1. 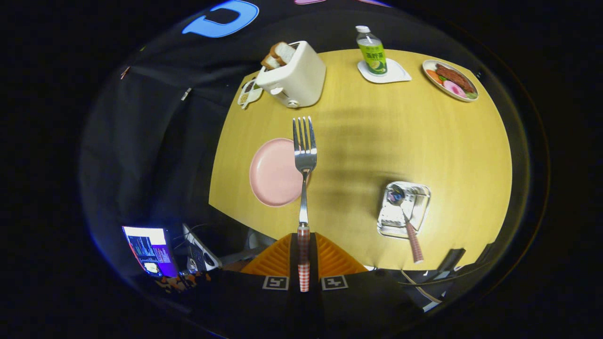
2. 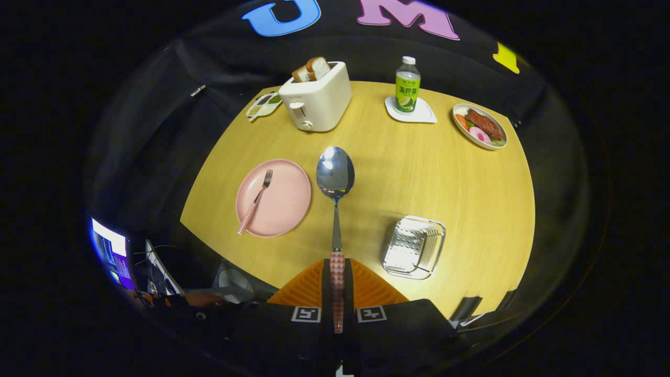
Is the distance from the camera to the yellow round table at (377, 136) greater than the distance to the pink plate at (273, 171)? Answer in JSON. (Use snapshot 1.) {"answer": false}
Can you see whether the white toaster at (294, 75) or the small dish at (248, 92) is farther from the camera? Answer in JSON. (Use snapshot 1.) {"answer": "small dish"}
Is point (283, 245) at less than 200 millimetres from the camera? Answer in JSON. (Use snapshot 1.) {"answer": true}
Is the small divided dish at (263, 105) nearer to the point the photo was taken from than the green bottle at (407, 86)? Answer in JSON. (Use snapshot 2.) {"answer": false}
